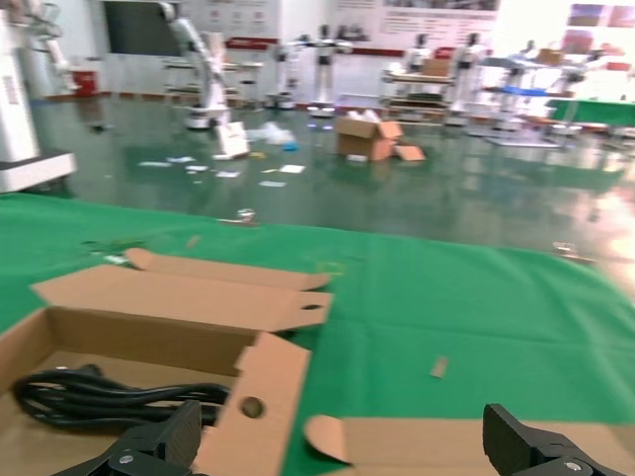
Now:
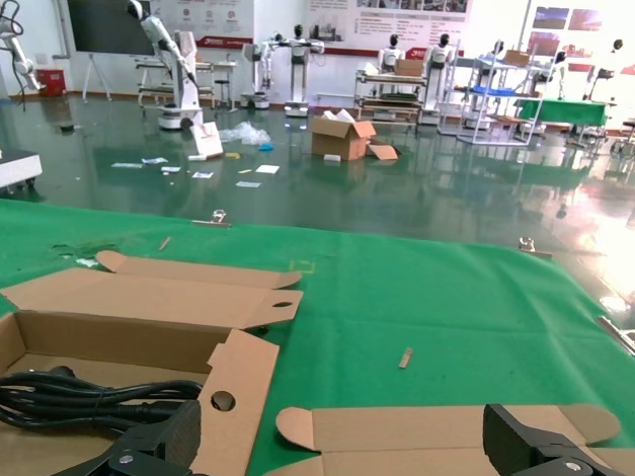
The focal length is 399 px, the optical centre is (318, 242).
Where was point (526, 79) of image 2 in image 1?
[558, 79]
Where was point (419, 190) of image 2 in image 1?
[445, 192]
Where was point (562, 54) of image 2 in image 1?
[597, 52]
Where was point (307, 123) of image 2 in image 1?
[332, 123]
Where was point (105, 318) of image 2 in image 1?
[134, 317]
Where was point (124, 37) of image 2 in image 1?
[153, 39]
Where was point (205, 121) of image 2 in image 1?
[230, 120]
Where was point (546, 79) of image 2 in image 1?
[579, 78]
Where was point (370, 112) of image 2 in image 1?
[395, 113]
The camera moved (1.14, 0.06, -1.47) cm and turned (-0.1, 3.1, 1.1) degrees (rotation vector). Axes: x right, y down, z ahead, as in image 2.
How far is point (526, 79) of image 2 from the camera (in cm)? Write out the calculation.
Match in image 1: (558, 79)
Lens distortion: small
Corrected for the turn = (558, 79) rotated by (0.1, -3.1, -1.1) degrees = (527, 79)
Parallax in x = 527 − 526 = 1 px, too small to triangulate
Estimated depth ≈ 466.1 cm
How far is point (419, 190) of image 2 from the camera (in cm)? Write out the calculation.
Match in image 1: (445, 192)
Lens distortion: small
Corrected for the turn = (445, 192) rotated by (0.1, -3.1, -1.1) degrees = (421, 190)
Parallax in x = 421 − 419 = 2 px, too small to triangulate
Estimated depth ≈ 339.9 cm
